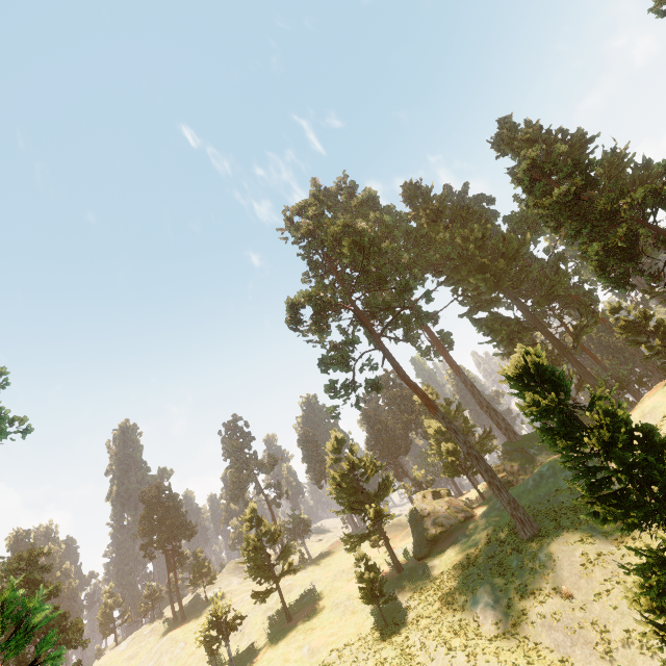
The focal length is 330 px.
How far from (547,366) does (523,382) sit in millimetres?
1245

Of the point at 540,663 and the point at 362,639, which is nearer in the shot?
the point at 540,663

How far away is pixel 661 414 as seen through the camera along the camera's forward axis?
93.6ft

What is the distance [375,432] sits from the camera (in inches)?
2815

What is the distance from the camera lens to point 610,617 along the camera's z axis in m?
19.5

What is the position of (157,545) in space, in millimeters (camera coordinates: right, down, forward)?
(-32499, 39442, 61719)

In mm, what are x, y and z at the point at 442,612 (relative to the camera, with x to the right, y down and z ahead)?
(8809, 22419, 26719)

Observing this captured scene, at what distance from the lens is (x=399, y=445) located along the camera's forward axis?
6938cm

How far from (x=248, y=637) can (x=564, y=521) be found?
135 ft

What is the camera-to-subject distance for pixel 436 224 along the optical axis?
190 ft

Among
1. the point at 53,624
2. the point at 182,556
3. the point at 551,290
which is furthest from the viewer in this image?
the point at 182,556

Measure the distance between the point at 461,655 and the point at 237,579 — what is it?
208 ft

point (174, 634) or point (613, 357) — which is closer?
point (174, 634)

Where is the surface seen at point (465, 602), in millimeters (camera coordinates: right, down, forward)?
(10496, 21281, 26344)

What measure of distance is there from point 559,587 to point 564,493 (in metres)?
9.75

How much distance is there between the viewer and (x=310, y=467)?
7862cm

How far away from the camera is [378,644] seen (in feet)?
90.4

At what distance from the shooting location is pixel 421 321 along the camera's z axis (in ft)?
132

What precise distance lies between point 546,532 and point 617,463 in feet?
74.2

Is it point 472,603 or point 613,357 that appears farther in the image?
point 613,357

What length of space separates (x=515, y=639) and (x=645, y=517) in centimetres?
1816

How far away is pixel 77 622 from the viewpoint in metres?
35.9

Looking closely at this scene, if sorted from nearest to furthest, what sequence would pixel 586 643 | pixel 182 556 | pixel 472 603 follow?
1. pixel 586 643
2. pixel 472 603
3. pixel 182 556
